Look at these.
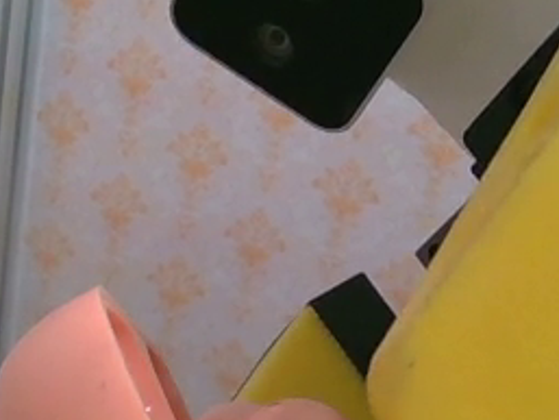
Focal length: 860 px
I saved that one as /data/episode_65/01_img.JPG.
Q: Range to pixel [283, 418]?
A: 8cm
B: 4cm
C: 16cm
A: A: 8cm
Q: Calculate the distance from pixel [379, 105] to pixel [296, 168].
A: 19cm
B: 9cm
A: B: 9cm
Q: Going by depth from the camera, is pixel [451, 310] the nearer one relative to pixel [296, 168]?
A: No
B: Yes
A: B: Yes
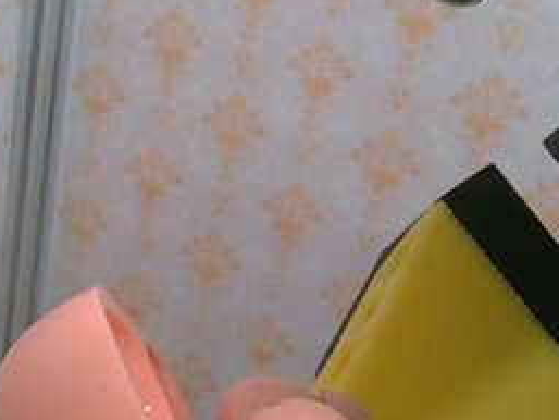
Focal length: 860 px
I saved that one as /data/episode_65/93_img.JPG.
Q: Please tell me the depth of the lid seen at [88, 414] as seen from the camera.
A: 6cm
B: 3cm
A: A: 6cm
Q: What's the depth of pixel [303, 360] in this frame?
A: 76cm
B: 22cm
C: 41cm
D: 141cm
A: A: 76cm
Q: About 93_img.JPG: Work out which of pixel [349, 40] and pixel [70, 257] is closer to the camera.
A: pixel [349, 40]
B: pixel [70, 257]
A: A: pixel [349, 40]
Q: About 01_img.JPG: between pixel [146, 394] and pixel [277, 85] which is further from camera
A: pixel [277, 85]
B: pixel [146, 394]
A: A: pixel [277, 85]
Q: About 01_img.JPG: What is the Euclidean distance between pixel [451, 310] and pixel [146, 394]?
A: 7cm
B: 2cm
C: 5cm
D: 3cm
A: D: 3cm
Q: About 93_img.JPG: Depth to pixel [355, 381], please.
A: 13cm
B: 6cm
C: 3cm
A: A: 13cm
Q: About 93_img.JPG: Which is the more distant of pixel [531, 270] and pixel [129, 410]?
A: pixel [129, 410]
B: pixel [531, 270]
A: B: pixel [531, 270]
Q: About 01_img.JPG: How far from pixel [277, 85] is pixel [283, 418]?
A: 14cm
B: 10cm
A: B: 10cm
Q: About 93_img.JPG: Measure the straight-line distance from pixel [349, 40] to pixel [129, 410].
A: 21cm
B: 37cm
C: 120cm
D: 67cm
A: D: 67cm
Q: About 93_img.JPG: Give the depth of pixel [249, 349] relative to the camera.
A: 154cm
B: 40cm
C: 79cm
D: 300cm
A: C: 79cm
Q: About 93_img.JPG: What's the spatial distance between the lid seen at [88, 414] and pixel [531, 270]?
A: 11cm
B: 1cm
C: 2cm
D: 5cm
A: A: 11cm
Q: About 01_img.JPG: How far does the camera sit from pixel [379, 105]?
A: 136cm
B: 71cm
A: B: 71cm
